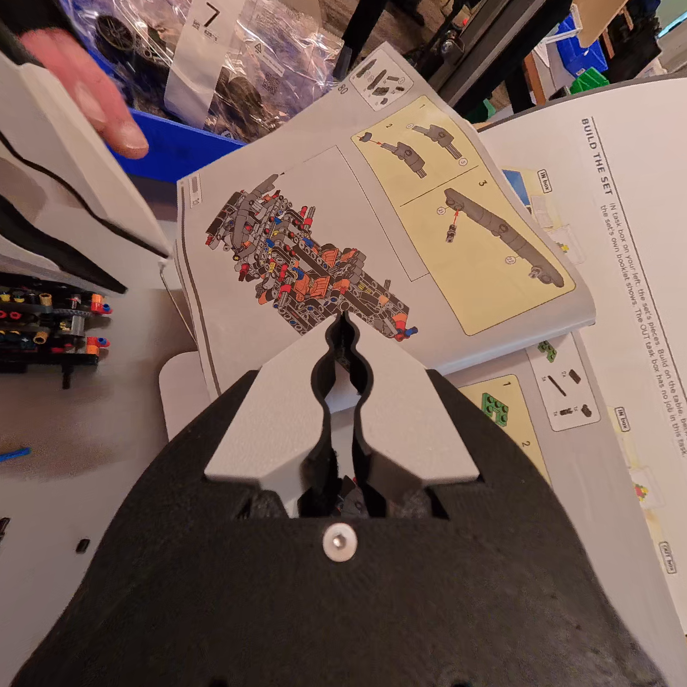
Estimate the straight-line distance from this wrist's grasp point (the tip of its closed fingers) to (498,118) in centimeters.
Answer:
249.9

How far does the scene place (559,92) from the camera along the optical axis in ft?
3.801

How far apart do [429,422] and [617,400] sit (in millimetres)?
139

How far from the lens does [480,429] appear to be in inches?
2.95

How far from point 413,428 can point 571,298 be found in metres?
0.111

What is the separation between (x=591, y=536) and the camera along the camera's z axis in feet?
0.482

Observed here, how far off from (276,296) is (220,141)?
23.8cm

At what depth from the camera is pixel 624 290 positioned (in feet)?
0.496

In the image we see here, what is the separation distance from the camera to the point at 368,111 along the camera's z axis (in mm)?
187

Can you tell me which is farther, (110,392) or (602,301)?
(110,392)

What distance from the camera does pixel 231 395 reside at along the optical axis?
0.084 meters

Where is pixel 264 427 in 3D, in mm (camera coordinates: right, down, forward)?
(-20, 22, 75)

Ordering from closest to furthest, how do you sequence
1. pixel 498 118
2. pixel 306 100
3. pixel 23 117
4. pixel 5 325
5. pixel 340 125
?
pixel 23 117
pixel 340 125
pixel 5 325
pixel 306 100
pixel 498 118

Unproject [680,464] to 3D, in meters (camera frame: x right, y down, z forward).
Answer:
(0.172, 0.062, 0.147)

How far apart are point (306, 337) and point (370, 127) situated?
15.5 centimetres

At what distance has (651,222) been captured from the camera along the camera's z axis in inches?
6.07

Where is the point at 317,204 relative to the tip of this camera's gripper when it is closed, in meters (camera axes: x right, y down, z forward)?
(-0.016, -0.070, 0.023)

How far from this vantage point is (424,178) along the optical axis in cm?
16.1

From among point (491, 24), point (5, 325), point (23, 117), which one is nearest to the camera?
point (23, 117)

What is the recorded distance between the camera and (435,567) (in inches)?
1.83

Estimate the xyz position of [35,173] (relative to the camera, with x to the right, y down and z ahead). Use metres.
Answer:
(-0.306, -0.169, 0.287)

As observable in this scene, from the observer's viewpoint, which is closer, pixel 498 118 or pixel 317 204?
pixel 317 204

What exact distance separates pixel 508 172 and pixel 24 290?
374 millimetres

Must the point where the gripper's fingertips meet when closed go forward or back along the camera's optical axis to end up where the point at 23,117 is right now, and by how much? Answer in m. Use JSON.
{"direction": "back", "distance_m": 0.062}

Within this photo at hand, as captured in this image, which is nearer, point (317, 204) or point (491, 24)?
point (317, 204)

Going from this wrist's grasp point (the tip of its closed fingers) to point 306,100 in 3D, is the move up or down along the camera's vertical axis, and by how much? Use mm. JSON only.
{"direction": "up", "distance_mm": 288}

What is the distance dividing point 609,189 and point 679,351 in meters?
0.093
